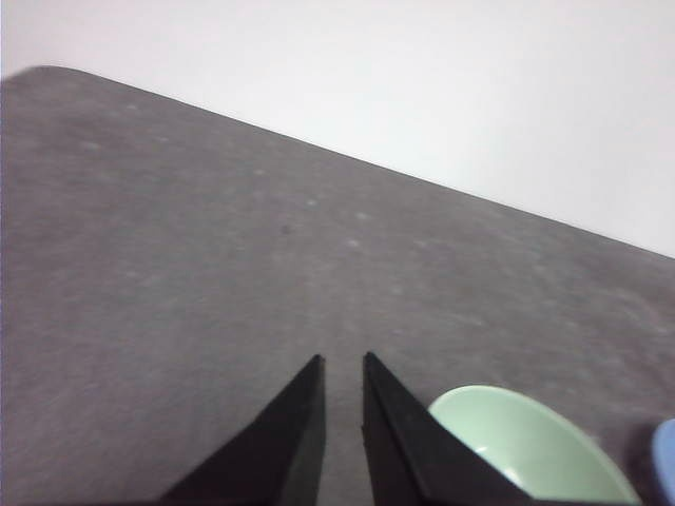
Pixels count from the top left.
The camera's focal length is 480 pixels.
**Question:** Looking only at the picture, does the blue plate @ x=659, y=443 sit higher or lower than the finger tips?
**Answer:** lower

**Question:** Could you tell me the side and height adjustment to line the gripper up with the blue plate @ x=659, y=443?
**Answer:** right: 25 centimeters, down: 20 centimeters

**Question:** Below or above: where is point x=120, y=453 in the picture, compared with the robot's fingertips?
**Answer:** below

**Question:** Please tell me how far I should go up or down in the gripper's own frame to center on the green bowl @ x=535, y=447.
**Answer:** down: 16 centimeters

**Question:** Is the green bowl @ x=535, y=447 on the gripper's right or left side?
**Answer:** right

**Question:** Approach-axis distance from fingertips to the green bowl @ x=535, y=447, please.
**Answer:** 14 centimeters

